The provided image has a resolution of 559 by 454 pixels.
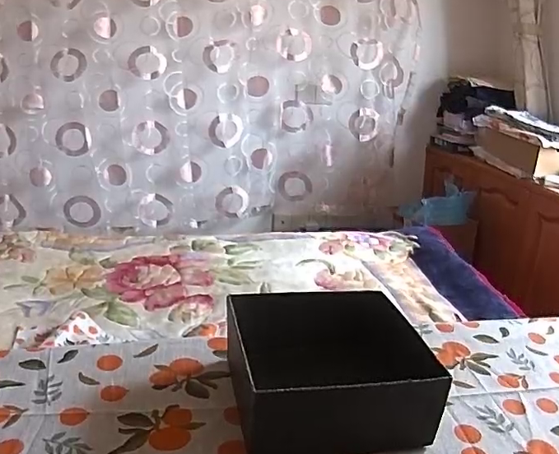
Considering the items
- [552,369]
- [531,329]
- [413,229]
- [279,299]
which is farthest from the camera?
[413,229]

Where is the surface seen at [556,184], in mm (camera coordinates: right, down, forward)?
(1016, -208, 1672)

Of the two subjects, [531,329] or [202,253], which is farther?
[202,253]

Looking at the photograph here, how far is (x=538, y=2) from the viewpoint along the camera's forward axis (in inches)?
77.19

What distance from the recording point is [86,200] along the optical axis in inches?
81.95

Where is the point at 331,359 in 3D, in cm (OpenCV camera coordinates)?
(4.2, 10.4, 39.3)

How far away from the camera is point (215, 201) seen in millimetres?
2238

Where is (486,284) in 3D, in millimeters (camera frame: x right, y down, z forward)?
(558, 130, 1282)

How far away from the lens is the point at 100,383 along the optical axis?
1.159 ft

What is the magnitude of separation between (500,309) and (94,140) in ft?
5.469

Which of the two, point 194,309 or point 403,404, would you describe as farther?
point 194,309

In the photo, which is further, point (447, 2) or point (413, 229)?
point (447, 2)

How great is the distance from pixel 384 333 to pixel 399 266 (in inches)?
41.30

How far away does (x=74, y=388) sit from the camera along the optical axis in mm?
343

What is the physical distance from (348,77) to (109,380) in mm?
2063

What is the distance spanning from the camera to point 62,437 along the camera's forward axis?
28.9 centimetres

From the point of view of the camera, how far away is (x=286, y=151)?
2251 millimetres

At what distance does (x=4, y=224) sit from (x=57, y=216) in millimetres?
245

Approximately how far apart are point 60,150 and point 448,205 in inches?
63.36

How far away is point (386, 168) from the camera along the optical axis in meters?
2.355

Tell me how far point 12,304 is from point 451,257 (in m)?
1.171

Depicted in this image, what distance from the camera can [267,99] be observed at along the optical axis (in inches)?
85.28

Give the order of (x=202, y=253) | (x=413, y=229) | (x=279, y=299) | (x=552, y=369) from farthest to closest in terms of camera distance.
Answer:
(x=413, y=229) → (x=202, y=253) → (x=552, y=369) → (x=279, y=299)
